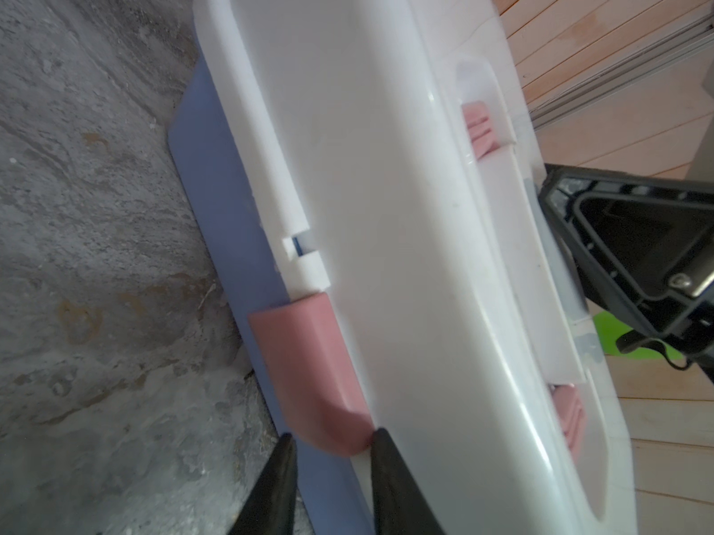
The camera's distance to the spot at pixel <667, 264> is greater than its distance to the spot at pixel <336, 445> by 5.0 cm.
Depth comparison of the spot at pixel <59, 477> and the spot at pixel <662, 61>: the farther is the spot at pixel <662, 61>.
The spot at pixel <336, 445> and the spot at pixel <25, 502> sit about 10.5 cm from each other.
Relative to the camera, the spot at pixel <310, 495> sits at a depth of 14.6 cm.
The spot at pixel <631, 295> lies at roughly 15.0 cm from the camera.
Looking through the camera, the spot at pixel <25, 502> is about 8.9 cm away.
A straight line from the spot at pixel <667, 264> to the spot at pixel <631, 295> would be 1.7 cm long.
